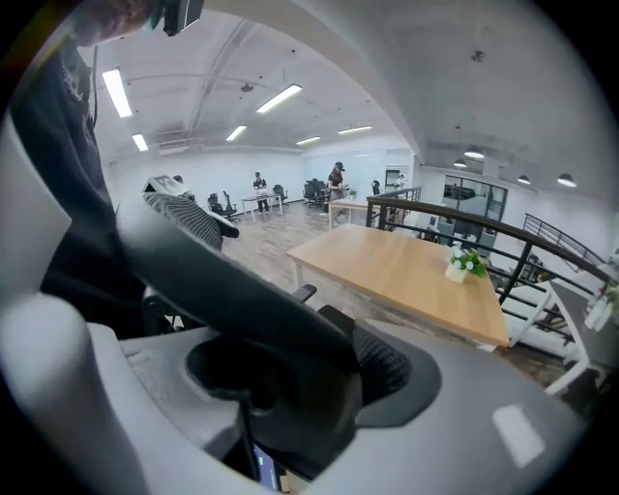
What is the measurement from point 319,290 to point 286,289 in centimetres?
41.1

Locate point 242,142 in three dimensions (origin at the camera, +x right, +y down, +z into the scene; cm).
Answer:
(-262.2, -396.1, 457.6)

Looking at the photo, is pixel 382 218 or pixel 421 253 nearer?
pixel 421 253

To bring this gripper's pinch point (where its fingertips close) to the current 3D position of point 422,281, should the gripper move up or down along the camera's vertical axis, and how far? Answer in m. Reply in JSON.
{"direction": "down", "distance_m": 0.120}

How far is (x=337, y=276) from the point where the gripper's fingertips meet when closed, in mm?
625

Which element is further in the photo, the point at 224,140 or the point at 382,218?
the point at 224,140

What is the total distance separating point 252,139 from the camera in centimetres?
477.6

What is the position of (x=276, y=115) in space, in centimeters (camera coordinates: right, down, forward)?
(-119.4, -447.5, 392.8)

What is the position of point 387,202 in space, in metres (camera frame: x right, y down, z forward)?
(0.737, -0.424, 1.289)

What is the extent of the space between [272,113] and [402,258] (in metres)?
5.655

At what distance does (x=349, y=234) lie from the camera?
118.1cm

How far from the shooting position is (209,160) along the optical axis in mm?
4198

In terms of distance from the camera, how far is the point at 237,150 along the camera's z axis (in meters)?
4.704

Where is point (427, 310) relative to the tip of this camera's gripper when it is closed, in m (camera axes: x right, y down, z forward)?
(0.461, 0.198, 0.344)

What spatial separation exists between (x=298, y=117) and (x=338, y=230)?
214.15 inches

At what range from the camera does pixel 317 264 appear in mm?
803

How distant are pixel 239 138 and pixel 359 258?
20.566 feet

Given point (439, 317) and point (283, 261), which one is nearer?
point (439, 317)

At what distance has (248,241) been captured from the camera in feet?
10.594

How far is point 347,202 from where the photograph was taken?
2.691m

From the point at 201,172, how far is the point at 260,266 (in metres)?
4.672

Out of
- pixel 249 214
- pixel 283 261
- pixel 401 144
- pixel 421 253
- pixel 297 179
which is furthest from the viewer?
pixel 297 179

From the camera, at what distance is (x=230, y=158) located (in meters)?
4.653

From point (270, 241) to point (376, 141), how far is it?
5115mm

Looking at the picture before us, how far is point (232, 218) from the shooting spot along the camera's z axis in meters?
5.043

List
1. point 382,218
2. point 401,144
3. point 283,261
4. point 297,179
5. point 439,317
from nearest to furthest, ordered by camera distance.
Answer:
point 439,317
point 382,218
point 283,261
point 401,144
point 297,179

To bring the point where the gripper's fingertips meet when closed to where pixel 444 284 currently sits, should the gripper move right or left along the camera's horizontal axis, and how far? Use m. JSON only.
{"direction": "right", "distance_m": 0.661}
